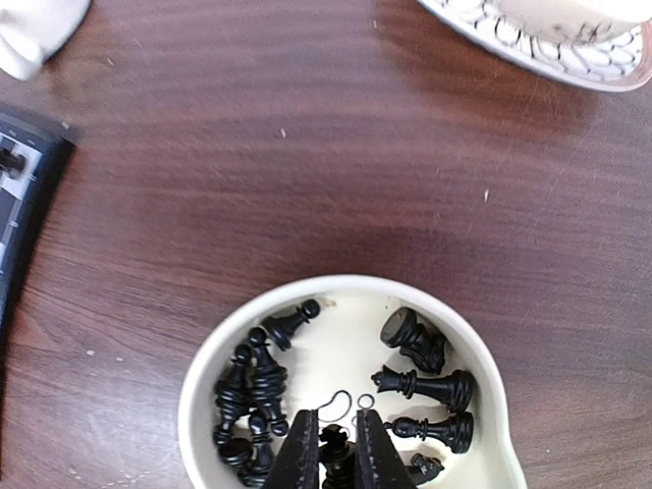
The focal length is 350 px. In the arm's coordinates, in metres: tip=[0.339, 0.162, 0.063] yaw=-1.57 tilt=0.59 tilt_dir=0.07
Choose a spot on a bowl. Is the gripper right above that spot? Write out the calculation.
Bowl: at (336, 354)
Where the gripper would land: (336, 427)
Gap right in the picture ≈ -0.002 m
Gap up in the picture ≈ 0.016 m
Picture right, in the arm's axes = (cos(yaw), sin(yaw)) = (cos(-1.57), sin(-1.57)) = (0.001, -1.000)
Picture up, in the arm's axes = (-sin(yaw), cos(yaw)) = (1.000, 0.001)
Move = gap right × picture right + gap up × picture up = -0.002 × (0.001, -1.000) + 0.016 × (1.000, 0.001) = (0.016, 0.002) m
Goal = tip + move = (0.339, 0.162) + (0.016, 0.002) = (0.355, 0.164) m
Length of the move = √(0.016² + 0.002²) = 0.016 m
Lined up (within 0.02 m)? 0.016 < 0.02, so yes
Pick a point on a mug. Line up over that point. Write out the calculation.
Mug: at (560, 20)
Where the gripper would land: (336, 427)
Gap right in the picture ≈ 0.116 m
Gap up in the picture ≈ 0.167 m
Picture right, in the arm's axes = (cos(yaw), sin(yaw)) = (cos(-1.57), sin(-1.57)) = (0.001, -1.000)
Picture up, in the arm's axes = (-sin(yaw), cos(yaw)) = (1.000, 0.001)
Move = gap right × picture right + gap up × picture up = 0.116 × (0.001, -1.000) + 0.167 × (1.000, 0.001) = (0.167, -0.116) m
Goal = tip + move = (0.339, 0.162) + (0.167, -0.116) = (0.506, 0.046) m
Length of the move = √(0.167² + (-0.116)²) = 0.203 m
Lined up before moving (within 0.02 m)? 0.203 ≥ 0.02, so no
